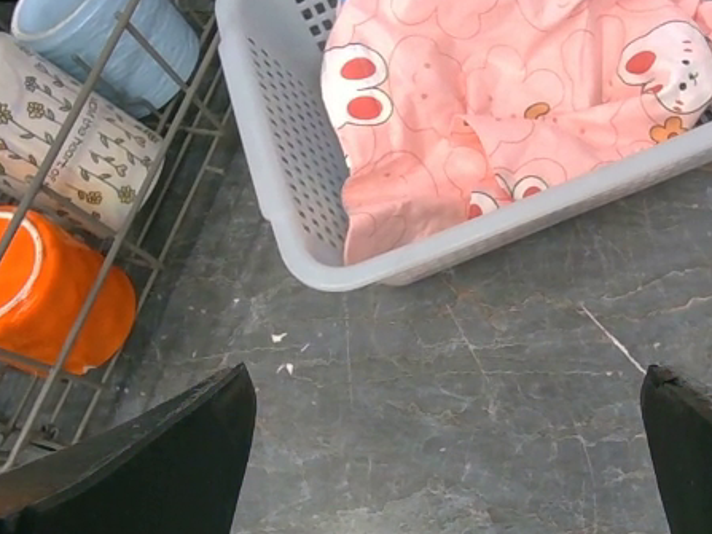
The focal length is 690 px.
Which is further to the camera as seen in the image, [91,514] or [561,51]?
[561,51]

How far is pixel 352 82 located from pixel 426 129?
0.057 metres

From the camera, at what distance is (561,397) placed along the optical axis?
0.414 metres

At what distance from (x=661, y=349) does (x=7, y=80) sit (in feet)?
1.392

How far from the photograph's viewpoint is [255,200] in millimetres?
549

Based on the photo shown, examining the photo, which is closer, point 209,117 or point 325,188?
point 325,188

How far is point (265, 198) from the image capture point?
0.414 m

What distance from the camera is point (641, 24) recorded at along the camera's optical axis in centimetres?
42.8

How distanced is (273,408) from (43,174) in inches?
7.79

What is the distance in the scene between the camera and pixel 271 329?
0.500 meters

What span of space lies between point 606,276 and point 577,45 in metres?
0.153

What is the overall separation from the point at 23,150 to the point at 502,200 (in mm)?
290

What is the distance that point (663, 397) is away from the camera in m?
0.126

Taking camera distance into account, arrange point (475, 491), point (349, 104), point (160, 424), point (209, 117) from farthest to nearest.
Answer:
point (209, 117)
point (349, 104)
point (475, 491)
point (160, 424)

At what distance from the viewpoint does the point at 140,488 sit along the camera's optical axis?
10.0 cm

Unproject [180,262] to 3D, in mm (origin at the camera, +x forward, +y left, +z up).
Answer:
(549, 130, 3)

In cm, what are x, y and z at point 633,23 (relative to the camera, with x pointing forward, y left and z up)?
(43.3, -18.0, 15.8)

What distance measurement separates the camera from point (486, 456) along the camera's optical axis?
41.6 centimetres

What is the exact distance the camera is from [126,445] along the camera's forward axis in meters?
0.102

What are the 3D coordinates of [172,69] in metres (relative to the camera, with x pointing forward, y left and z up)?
(0.540, 0.132, 0.145)

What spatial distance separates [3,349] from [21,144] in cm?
12.6

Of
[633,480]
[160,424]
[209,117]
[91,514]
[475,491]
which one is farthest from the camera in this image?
[209,117]

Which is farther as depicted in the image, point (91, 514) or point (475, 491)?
point (475, 491)
